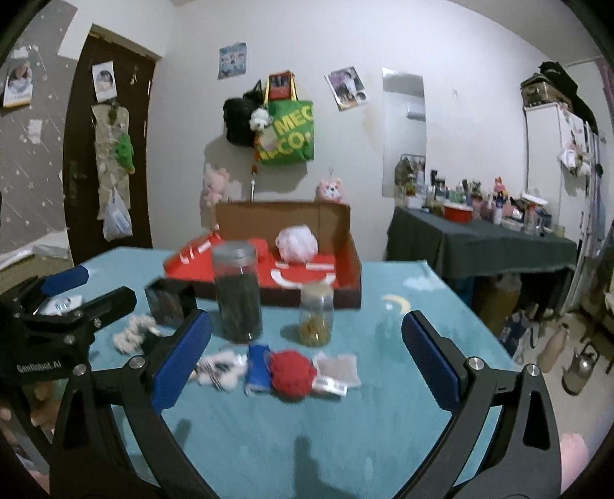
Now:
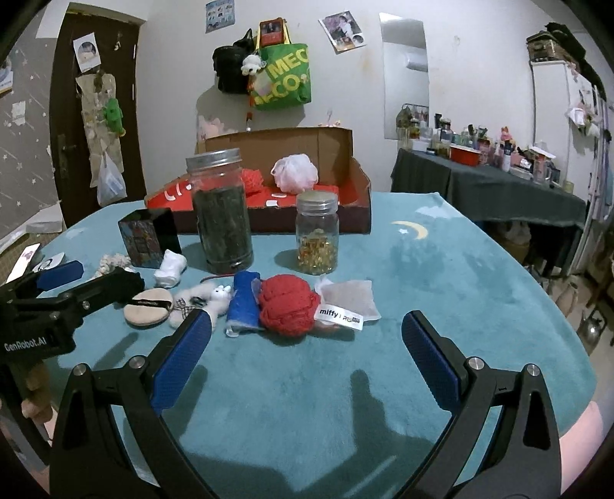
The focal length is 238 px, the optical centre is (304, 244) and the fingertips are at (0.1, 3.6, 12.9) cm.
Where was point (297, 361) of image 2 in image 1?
[298, 414]
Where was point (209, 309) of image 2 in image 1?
[231, 374]
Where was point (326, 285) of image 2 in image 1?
[321, 359]
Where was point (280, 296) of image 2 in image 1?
[287, 369]
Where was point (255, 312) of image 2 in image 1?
[267, 378]
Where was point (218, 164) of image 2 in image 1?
[238, 258]
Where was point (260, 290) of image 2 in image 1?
[271, 361]
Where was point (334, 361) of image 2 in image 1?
[325, 415]
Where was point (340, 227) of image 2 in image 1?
[335, 304]
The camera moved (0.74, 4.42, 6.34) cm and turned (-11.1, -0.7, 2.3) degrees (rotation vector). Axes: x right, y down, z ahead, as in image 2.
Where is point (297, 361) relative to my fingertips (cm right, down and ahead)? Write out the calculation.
Same point in image 1: (298, 414)
Lens distortion: noticeable, but triangulation still works here
Corrected for the turn = (298, 414) rotated by (11.1, 0.7, -2.3) degrees = (307, 352)
Shift in x = 307 - 297 = 10 px
Pixels from centre = 307 - 304 = 3 px
Depth = (focal length × move right - pixels from centre × move ahead) / shift = (238 × 0.74 - 3 × 6.34) / 10 = (176.12 - 19.02) / 10 = 157.1 / 10 = 15.7 cm
Right of the camera ≈ -0.5 cm
Down from the camera ≈ 8.5 cm
Offset = (right, down, depth) - fingertips = (-0.5, 8.5, 15.7) - (0.1, 3.6, 12.9) = (-0.6, 4.9, 2.8) cm
Between the fingers? no
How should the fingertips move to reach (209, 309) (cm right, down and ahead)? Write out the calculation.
Same point in image 1: (231, 374)
Lens distortion: too large to triangulate
Estimated depth ≈ 17.9 cm
Right of the camera ≈ -7.8 cm
Down from the camera ≈ 5.3 cm
Offset = (right, down, depth) - fingertips = (-7.8, 5.3, 17.9) - (0.1, 3.6, 12.9) = (-7.9, 1.7, 5.0) cm
Between the fingers? no
